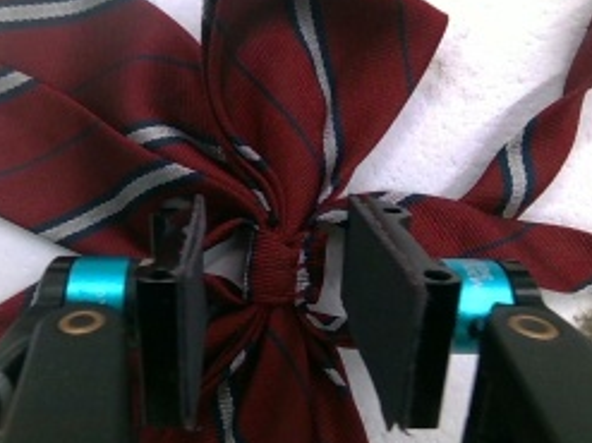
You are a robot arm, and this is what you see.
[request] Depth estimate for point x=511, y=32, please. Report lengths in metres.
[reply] 0.131 m
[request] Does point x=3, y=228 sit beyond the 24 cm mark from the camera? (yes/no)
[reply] no
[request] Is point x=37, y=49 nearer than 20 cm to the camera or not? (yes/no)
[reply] yes
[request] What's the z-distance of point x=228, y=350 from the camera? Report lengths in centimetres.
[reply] 9.7 cm
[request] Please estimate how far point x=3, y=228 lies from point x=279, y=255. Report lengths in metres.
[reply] 0.072 m
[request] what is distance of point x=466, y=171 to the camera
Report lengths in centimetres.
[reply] 12.9 cm
